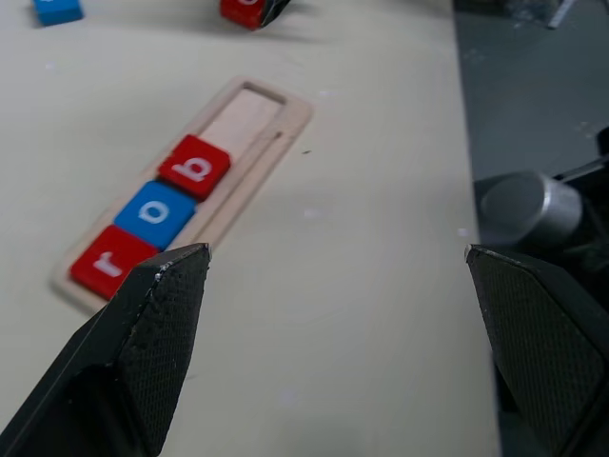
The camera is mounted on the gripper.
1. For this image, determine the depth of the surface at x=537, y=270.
0.077 meters
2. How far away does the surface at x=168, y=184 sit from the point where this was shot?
0.207 meters
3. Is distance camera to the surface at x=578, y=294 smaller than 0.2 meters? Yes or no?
yes
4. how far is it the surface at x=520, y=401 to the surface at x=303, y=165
0.171 meters
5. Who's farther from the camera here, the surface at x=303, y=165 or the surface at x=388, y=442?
the surface at x=303, y=165
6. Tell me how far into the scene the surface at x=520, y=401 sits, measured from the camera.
0.077 meters
